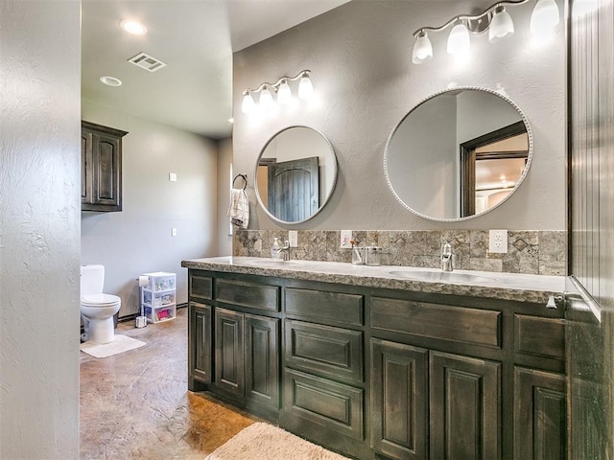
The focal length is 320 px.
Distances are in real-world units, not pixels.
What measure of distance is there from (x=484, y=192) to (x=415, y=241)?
17.8 inches

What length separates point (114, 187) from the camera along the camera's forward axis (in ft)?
11.9

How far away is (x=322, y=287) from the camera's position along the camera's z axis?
1.63m

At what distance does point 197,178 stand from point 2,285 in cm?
437

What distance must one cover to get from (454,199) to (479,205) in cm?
13

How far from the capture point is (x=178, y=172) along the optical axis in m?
4.66

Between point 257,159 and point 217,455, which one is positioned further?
point 257,159

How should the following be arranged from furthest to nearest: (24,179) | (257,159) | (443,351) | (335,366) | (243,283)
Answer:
1. (257,159)
2. (243,283)
3. (335,366)
4. (443,351)
5. (24,179)

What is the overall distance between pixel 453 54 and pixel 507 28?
0.27 meters

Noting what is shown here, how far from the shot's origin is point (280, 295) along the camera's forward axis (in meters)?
1.78

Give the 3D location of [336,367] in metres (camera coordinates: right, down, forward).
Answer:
(0.14, 0.67, 1.58)

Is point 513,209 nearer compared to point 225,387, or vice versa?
point 513,209

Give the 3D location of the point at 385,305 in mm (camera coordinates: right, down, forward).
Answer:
(350, 337, 1451)

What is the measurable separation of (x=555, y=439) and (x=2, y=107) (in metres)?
1.89

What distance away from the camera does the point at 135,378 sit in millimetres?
2500

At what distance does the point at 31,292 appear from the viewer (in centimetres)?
85

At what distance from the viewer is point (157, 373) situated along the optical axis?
258cm

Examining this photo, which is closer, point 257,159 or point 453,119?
point 453,119

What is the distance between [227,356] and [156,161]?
330cm

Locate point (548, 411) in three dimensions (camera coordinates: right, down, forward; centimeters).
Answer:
(83, 62, 112)

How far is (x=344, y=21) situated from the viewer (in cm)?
221

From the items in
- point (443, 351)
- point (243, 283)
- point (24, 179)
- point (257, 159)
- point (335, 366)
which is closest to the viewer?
point (24, 179)

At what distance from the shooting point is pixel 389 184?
2.01m
